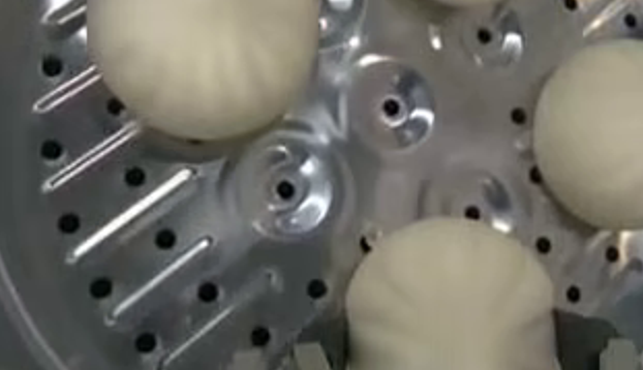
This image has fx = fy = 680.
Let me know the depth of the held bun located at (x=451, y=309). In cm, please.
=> The depth is 22.2 centimeters.
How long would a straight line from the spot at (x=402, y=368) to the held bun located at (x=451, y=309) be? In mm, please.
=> Around 25 millimeters.
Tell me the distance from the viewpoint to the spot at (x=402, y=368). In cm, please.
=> About 22.0 centimeters from the camera.
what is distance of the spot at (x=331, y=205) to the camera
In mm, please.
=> Maybe 250 millimeters.
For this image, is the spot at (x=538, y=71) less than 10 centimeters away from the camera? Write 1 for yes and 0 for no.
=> 0
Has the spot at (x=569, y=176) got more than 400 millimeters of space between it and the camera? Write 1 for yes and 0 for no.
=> 0
